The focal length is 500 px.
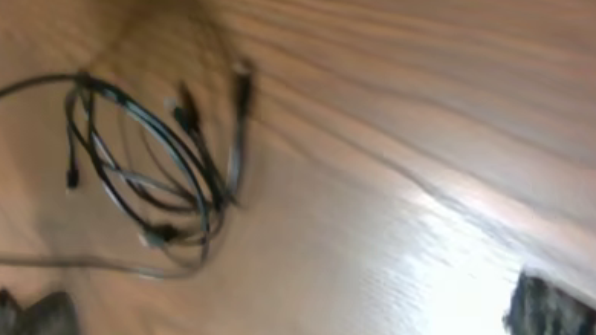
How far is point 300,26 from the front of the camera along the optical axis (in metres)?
0.27

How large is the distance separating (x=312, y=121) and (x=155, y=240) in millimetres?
209

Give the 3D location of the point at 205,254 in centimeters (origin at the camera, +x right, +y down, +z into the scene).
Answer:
(-7.0, 6.6, 37.6)

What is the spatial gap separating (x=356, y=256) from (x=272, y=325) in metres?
0.10

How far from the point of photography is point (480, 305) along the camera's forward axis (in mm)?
244

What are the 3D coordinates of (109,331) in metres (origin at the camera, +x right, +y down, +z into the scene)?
(-0.199, 0.172, 0.520)

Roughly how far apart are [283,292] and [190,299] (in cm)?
11.1

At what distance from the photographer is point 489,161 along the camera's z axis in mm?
222

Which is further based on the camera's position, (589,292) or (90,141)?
(90,141)

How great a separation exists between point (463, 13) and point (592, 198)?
0.09m

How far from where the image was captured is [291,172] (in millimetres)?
299

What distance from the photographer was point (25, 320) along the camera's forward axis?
78 mm

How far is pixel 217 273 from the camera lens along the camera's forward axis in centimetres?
37.2

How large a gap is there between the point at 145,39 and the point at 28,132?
10.16 inches

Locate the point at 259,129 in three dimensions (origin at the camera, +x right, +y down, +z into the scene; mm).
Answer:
(-24, -24, 307)

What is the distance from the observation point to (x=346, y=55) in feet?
0.83

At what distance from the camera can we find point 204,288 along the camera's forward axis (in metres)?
0.39

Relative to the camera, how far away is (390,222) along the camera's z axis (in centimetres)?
26.4

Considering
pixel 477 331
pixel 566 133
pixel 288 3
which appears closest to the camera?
pixel 566 133

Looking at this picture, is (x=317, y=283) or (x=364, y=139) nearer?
(x=364, y=139)

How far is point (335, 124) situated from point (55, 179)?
36.9cm

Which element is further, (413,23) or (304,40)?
(304,40)

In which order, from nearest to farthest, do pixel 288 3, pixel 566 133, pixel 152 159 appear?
pixel 566 133 < pixel 288 3 < pixel 152 159
